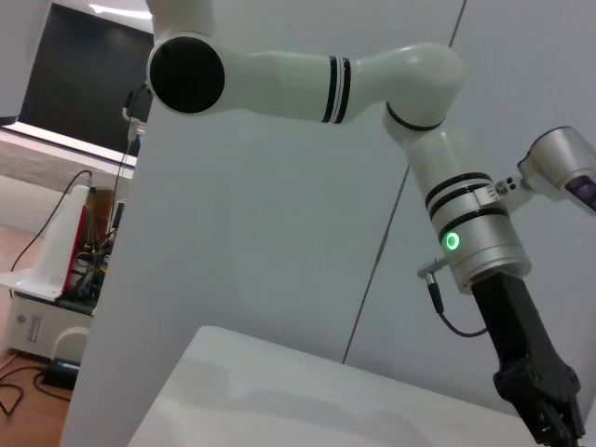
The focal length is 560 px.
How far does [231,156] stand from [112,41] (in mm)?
4763

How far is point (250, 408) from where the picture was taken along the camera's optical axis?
0.599 m

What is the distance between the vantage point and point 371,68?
506 millimetres

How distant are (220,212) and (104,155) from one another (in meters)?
4.781

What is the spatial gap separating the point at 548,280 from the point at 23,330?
5.922 feet

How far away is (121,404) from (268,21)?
2.014 ft

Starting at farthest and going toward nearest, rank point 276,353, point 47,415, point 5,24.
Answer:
point 47,415, point 276,353, point 5,24

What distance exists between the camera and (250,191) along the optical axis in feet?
2.706

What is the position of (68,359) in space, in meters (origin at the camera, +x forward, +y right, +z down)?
(2.023, -0.838, 0.478)

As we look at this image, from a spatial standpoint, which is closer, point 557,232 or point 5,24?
point 5,24

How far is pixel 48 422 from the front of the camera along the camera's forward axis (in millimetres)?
1696

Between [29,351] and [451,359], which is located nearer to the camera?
[451,359]

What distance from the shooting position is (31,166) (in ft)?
17.421

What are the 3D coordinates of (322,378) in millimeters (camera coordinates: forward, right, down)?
(753, 25, 204)

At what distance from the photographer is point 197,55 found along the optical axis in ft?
1.472

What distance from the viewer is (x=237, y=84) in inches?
18.27

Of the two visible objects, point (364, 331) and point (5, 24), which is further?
point (364, 331)

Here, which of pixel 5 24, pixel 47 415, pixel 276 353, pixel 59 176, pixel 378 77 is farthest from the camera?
pixel 59 176

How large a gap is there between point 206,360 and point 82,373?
0.305 meters

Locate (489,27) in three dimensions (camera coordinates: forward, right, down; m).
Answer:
(0.788, 0.256, -0.274)

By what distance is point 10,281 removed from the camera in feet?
6.740

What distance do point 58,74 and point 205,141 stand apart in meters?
4.853

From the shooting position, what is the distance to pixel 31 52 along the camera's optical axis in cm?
30.6
